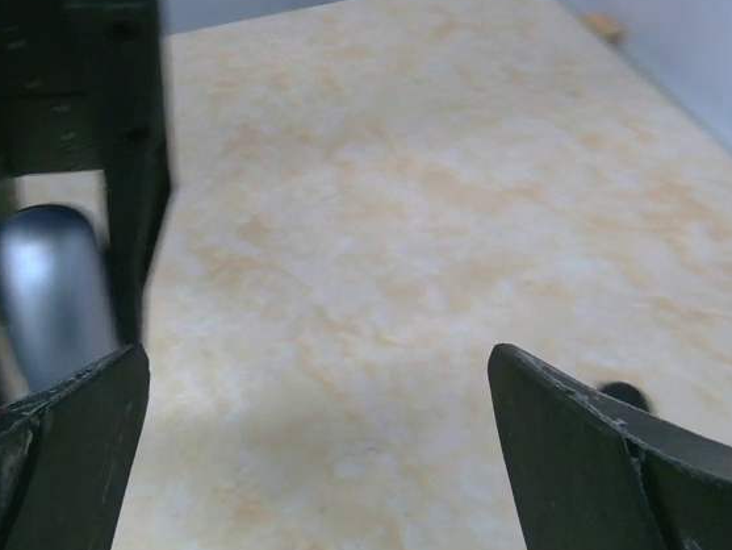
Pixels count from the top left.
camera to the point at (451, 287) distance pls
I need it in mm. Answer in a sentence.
In this image, the depth of the point at (451, 287) is roughly 462 mm.
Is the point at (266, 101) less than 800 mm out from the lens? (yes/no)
Yes
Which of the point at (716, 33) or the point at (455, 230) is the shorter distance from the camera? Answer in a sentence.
Depth-wise, of the point at (716, 33) and the point at (455, 230), the nearer is the point at (455, 230).
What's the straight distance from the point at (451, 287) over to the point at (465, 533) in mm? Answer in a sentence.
A straight line from the point at (451, 287) to the point at (465, 533) would be 185 mm long.
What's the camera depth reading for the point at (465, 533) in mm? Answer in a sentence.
The depth of the point at (465, 533) is 355 mm.
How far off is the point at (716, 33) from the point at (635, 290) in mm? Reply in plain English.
Straight-line distance, the point at (635, 290) to the point at (716, 33): 304 mm.
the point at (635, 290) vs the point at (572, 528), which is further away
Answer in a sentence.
In terms of distance to the camera, between the point at (635, 290) and the point at (572, 528) the larger belongs to the point at (635, 290).
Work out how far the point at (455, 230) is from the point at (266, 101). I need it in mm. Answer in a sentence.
A string stretched from the point at (455, 230) to the point at (266, 101) would measure 248 mm.
